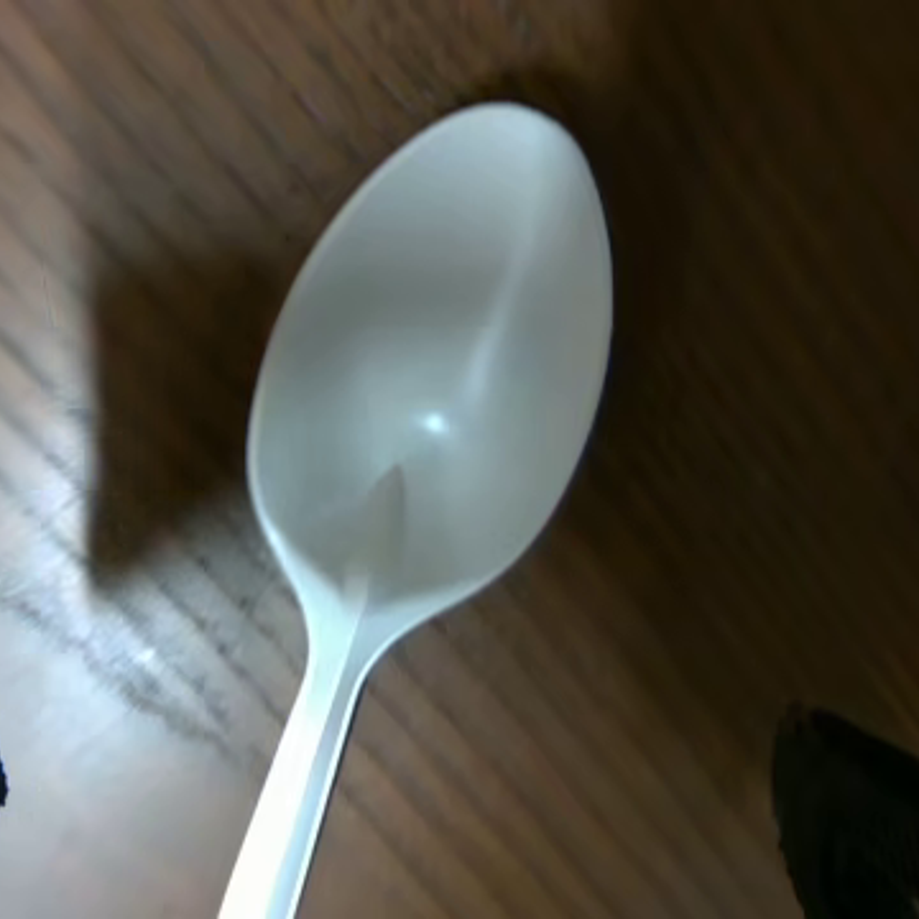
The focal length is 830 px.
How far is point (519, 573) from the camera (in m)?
0.11
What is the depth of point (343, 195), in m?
0.10
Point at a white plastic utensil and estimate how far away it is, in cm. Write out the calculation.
Location: (432, 371)
Opposite edges: (249, 459), (504, 568)
Size in pixels = √((504 - 249)² + (568 - 459)²) = 277 px
Physical size ≈ 3.4 cm
Depth = focal length × physical size / size in pixels = 830 × 3.4 / 277 = 10.2 cm
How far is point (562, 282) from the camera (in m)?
0.09
